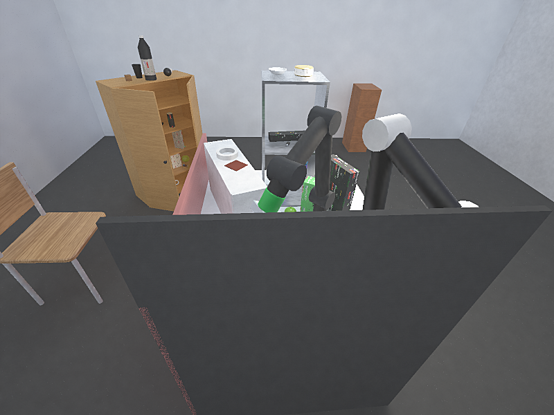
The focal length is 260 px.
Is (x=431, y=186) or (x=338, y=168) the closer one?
(x=431, y=186)

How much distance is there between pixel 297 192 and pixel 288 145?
13.26 inches

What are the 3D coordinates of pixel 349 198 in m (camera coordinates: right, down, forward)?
(0.363, -0.043, 1.325)

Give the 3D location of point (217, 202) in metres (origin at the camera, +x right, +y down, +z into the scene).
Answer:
(-0.320, -0.028, 1.426)

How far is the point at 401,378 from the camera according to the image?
1.154 meters

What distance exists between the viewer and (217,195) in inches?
53.89

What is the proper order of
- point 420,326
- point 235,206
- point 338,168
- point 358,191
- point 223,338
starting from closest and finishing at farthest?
point 223,338 < point 420,326 < point 235,206 < point 338,168 < point 358,191

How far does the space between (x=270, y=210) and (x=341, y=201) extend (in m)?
0.623

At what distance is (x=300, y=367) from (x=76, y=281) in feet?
5.918

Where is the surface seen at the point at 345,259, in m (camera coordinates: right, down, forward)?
(0.166, 0.124, 0.636)

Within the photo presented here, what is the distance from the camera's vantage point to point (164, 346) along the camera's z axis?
0.821 meters

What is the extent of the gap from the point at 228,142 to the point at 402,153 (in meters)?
0.909

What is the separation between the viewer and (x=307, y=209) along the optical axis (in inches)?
54.82

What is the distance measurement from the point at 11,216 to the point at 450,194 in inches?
88.05

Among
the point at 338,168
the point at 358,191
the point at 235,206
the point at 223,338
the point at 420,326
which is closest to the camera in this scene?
the point at 223,338

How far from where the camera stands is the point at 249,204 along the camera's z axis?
1.100 metres

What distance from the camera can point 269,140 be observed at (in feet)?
4.538

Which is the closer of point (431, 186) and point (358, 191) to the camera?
point (431, 186)

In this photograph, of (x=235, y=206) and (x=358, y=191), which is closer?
(x=235, y=206)

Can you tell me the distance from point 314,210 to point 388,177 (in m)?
0.401

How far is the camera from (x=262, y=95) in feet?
3.647

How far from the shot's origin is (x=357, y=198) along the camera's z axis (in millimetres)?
1562

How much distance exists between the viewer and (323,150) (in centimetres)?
100.7
